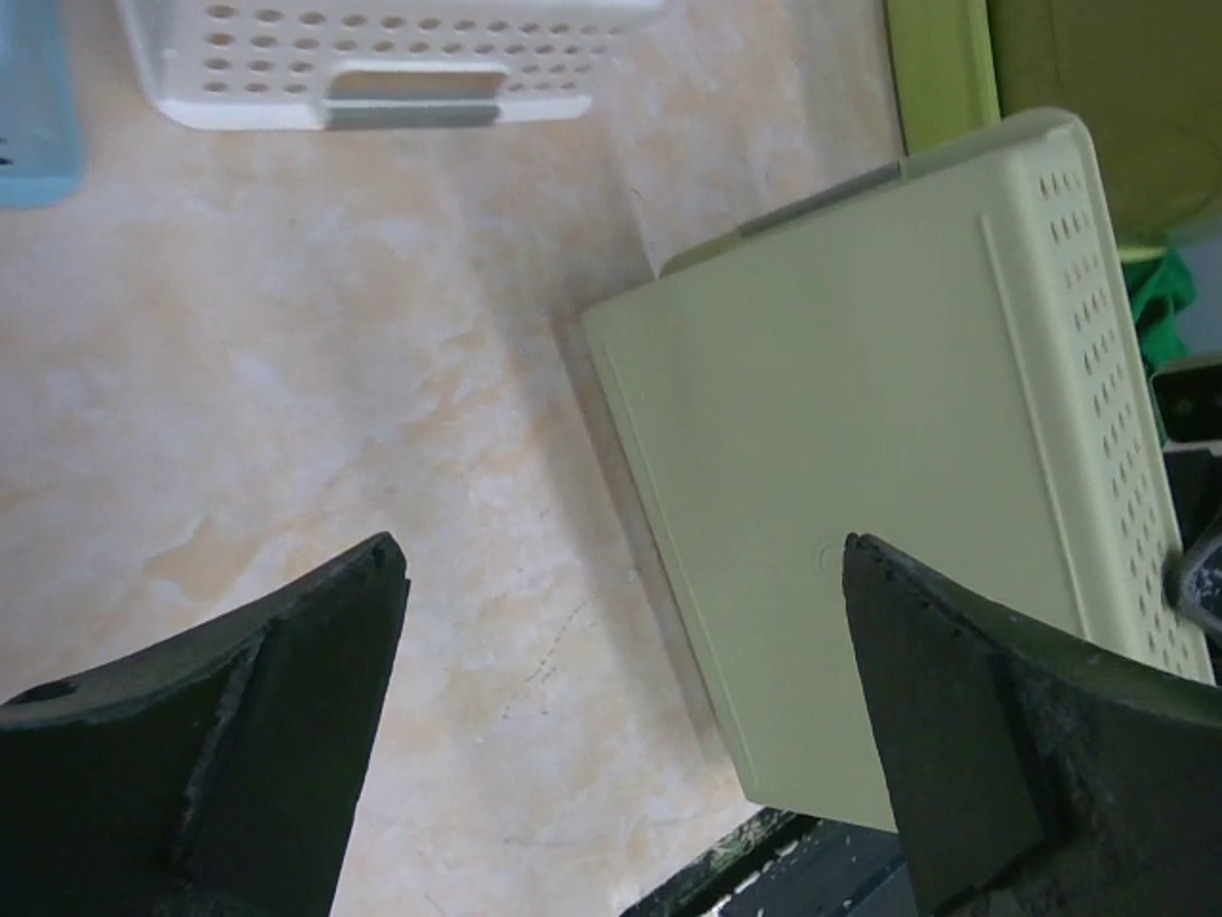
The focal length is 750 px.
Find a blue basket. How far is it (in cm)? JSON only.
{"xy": [41, 134], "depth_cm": 24.5}
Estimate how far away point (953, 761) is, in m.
0.098
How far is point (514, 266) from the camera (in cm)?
36.8
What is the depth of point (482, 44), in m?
0.307
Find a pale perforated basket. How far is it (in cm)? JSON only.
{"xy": [239, 65], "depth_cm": 27.7}
